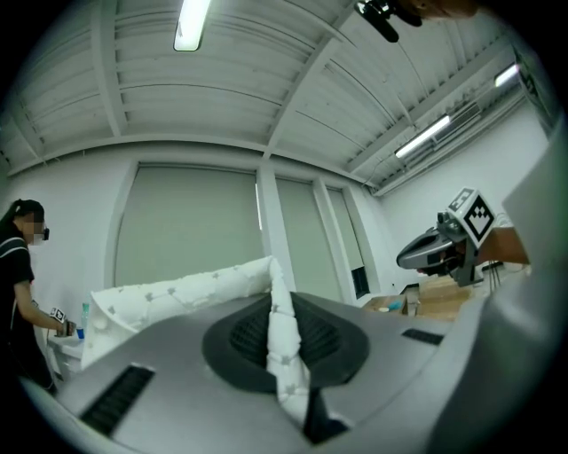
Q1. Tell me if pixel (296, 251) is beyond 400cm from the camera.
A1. no

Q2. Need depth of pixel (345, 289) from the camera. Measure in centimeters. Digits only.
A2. 161.9

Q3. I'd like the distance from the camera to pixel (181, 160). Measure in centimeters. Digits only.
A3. 124.2

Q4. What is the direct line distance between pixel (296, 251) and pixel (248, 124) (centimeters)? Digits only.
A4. 164.7

